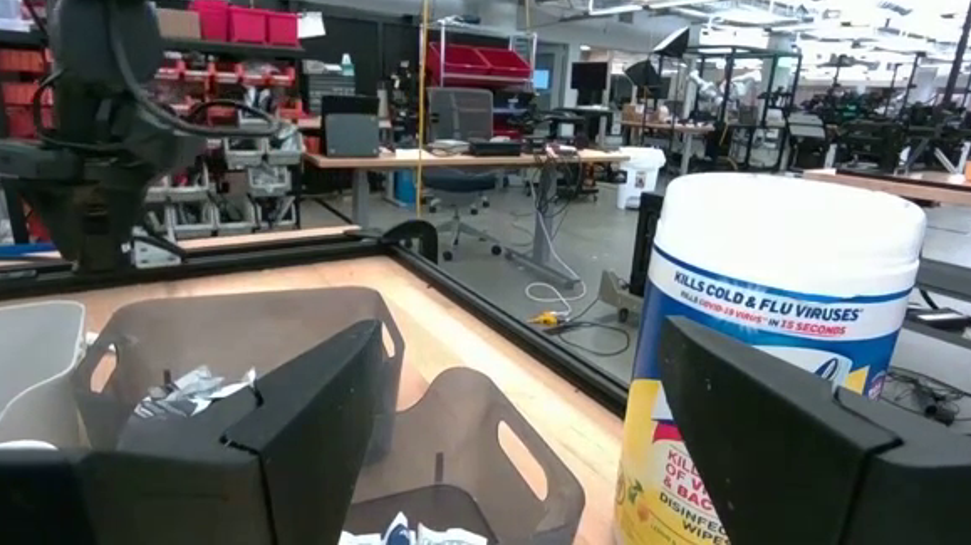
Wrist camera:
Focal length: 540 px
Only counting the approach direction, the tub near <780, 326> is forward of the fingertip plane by 9 cm.
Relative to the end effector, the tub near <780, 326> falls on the right.
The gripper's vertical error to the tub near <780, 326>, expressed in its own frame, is 5 cm down.
